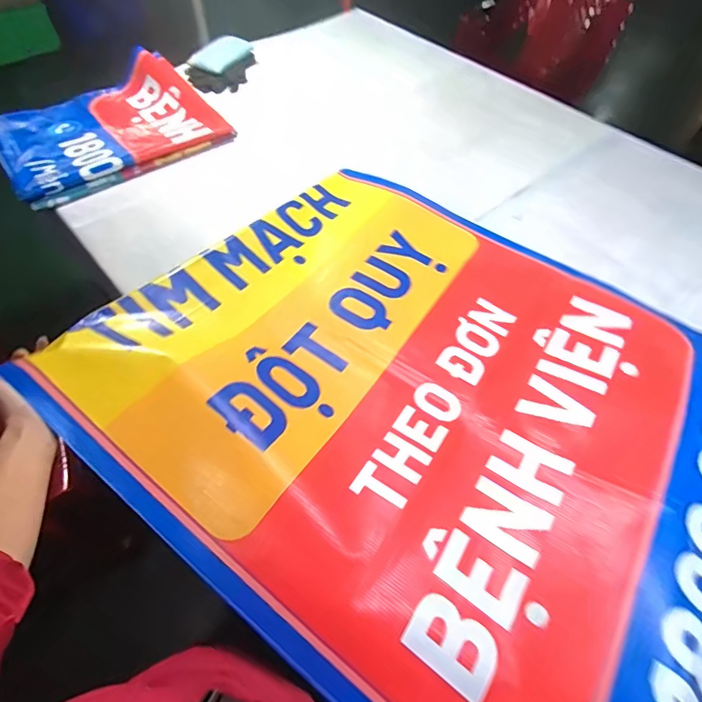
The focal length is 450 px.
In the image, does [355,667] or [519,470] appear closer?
[355,667]

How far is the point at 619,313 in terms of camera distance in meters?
0.79

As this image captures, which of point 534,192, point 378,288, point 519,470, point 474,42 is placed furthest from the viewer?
point 474,42

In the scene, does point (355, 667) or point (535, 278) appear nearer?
point (355, 667)

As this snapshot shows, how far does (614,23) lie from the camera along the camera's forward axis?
5.521ft

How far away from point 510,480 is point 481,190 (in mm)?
716

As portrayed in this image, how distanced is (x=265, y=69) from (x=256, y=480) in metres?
1.31

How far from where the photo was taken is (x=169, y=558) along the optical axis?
1356 mm

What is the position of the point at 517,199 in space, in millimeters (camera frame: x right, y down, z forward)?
(386, -354, 1058)

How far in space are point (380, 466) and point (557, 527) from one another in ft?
0.75

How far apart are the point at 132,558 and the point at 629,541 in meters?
1.29

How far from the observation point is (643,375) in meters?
0.70

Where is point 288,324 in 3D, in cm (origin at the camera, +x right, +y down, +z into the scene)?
(-10.0, -4.2, 71.5)

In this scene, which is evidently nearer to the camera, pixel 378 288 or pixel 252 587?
pixel 252 587

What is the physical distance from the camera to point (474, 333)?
2.481 feet

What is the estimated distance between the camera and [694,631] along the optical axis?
48.7cm

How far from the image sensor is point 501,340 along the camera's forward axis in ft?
2.47

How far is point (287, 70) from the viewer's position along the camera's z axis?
1.33 meters

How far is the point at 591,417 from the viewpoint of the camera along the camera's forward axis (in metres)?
0.66

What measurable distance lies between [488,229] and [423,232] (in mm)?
192

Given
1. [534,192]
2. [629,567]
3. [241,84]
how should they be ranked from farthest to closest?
1. [241,84]
2. [534,192]
3. [629,567]

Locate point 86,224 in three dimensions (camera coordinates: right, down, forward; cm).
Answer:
(-55.4, -26.5, 90.8)

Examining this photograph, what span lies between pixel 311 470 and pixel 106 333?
12.92 inches
